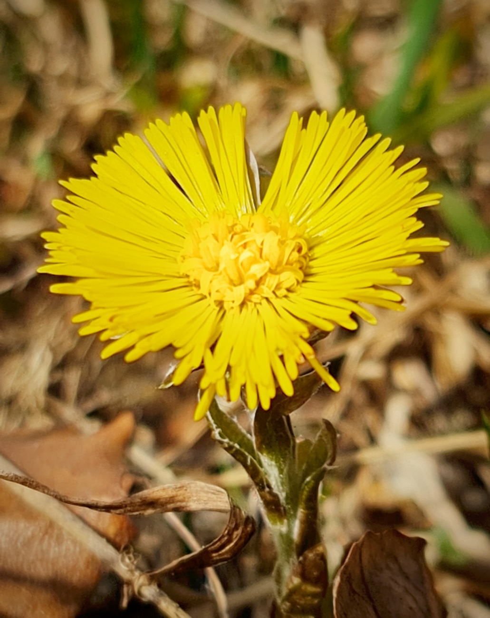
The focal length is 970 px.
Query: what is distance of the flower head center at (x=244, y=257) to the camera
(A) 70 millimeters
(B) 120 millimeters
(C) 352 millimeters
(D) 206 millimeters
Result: A
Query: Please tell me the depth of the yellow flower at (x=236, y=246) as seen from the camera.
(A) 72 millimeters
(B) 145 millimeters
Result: A
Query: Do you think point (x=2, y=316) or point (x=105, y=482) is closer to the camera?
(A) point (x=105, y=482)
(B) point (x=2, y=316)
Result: A
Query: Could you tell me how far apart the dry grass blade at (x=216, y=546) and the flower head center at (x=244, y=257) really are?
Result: 21 millimeters.
